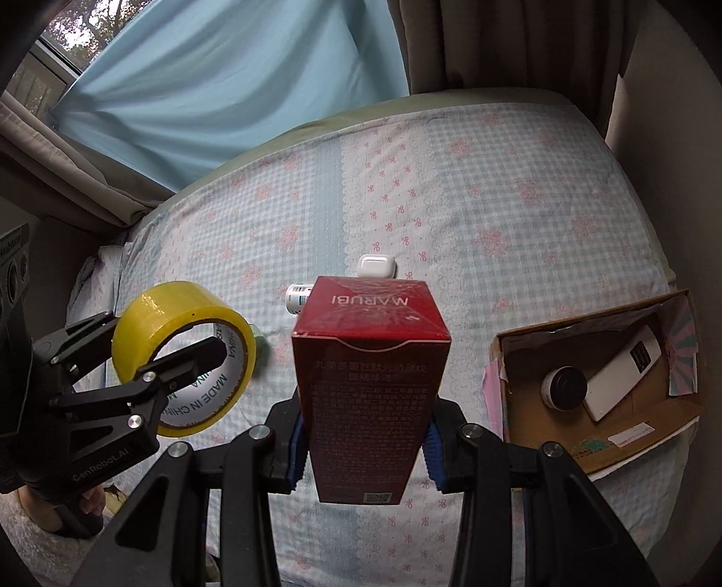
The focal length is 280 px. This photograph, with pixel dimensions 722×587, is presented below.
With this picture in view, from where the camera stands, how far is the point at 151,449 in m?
0.075

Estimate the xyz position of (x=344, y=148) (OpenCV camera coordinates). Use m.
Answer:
(-0.035, -0.311, 0.541)

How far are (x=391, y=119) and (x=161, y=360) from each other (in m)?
0.592

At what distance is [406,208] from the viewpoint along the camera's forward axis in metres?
0.450

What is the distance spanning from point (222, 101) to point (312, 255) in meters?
0.715

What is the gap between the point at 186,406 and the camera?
0.146m

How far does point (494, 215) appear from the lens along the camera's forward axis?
0.395m

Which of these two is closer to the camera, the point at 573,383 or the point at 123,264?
the point at 573,383

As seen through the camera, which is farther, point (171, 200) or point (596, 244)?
point (171, 200)

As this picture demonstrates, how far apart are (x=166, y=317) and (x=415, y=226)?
388 mm

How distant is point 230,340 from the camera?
0.530 feet

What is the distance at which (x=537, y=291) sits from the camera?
0.341m

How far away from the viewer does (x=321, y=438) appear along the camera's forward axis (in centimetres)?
8.4

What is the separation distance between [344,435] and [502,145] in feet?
1.805

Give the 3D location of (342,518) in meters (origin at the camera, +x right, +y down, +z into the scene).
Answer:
(-0.028, 0.338, 0.322)

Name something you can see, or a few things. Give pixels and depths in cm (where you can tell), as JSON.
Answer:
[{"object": "red Marubi carton", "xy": [369, 388], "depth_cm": 7.4}, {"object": "open cardboard box", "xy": [636, 445]}]

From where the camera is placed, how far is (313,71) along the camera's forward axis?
0.642 meters

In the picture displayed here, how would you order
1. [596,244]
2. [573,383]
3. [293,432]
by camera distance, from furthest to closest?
[596,244]
[573,383]
[293,432]
